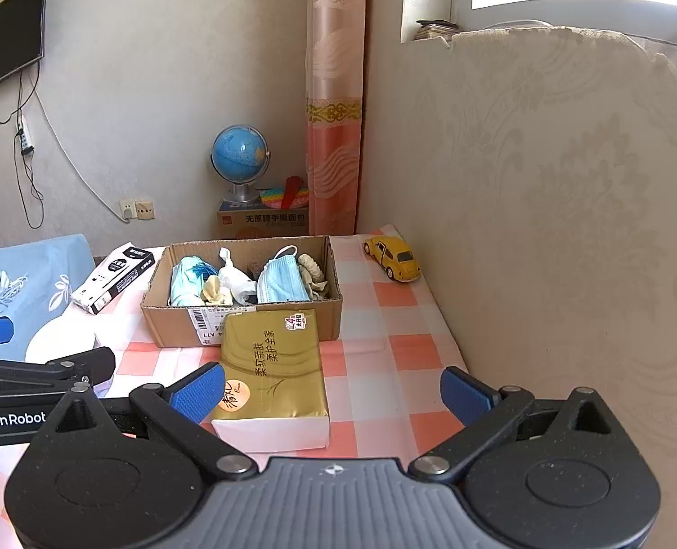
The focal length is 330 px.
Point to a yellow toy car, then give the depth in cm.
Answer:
(392, 258), 49.5 cm

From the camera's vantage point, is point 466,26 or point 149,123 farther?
point 149,123

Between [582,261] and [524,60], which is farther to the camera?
[524,60]

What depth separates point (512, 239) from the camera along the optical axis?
287 millimetres

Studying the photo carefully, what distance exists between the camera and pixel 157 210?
4.314 ft

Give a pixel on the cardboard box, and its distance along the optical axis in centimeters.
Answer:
(174, 327), 34.5 centimeters

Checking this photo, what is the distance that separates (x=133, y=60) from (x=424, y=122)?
1203mm

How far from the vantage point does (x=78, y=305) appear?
1.372 feet

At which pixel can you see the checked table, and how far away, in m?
(403,292), 0.476 m

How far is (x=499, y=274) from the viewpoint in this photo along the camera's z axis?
0.309 m

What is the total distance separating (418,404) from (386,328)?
117 millimetres

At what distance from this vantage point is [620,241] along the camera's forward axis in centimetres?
15.9

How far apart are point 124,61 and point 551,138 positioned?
143.4 centimetres

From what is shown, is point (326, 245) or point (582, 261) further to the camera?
point (326, 245)

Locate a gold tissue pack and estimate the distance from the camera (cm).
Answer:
(271, 368), 28.1 cm

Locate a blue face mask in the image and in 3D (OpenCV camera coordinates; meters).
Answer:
[280,280], at (-0.066, 0.007, 0.383)

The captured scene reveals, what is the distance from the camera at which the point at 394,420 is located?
0.304 m

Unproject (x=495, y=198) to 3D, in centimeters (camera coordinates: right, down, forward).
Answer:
(16.0, -7.9, 31.1)

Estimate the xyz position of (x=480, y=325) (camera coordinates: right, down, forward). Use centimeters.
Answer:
(15.7, 5.5, 34.6)

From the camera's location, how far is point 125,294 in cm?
45.2

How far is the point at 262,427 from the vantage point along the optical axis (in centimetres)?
24.4

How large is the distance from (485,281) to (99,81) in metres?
1.508
